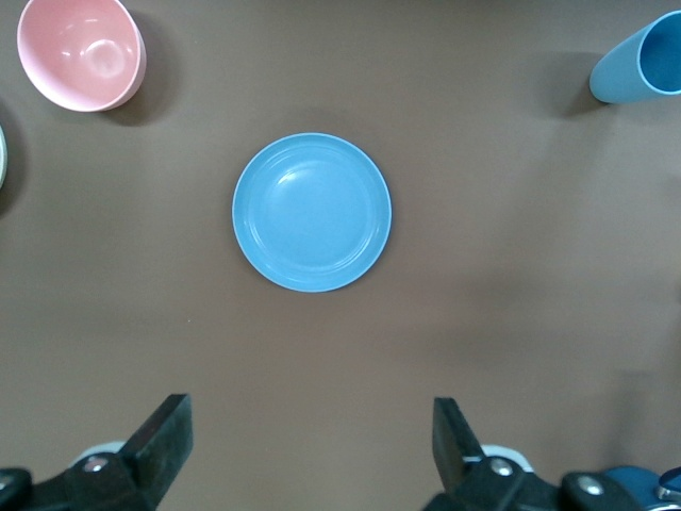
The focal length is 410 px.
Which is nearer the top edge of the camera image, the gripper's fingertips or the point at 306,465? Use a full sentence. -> The gripper's fingertips are closer to the top edge than the point at 306,465.
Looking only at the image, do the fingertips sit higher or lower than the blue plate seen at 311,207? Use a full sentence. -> In the image, the fingertips appear lower than the blue plate seen at 311,207.
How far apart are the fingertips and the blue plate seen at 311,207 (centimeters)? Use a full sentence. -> The Euclidean distance from the gripper fingertips to the blue plate seen at 311,207 is 39.2 cm.
